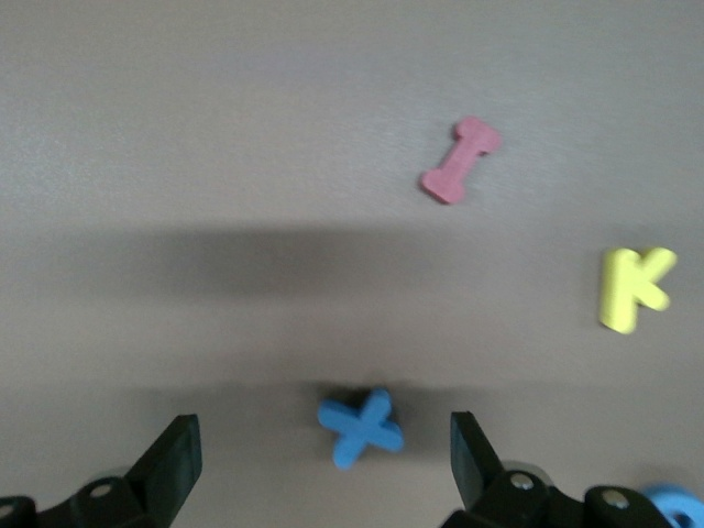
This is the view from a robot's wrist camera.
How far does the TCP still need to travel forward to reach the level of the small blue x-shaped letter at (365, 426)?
roughly 1.4 centimeters

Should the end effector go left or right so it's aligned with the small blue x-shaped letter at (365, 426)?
right

